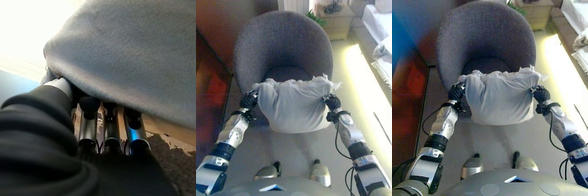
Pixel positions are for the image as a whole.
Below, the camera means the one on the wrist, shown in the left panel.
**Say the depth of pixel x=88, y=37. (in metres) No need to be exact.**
roughly 0.10 m

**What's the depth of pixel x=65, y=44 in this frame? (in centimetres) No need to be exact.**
roughly 10 cm

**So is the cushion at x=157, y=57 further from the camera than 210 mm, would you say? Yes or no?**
no

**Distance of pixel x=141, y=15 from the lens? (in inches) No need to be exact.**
roughly 4 in

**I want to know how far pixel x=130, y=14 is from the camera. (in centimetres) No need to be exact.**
roughly 9 cm

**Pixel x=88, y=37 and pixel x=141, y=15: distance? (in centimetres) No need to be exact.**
roughly 4 cm

